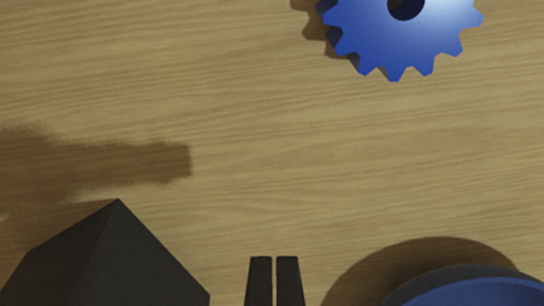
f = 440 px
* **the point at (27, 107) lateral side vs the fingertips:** left
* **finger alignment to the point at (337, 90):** 0.027 m to the right; 0.030 m up
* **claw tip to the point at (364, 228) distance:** 0.101 m
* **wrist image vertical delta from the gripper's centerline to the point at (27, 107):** 0.024 m up
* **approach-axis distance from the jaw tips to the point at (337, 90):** 0.078 m
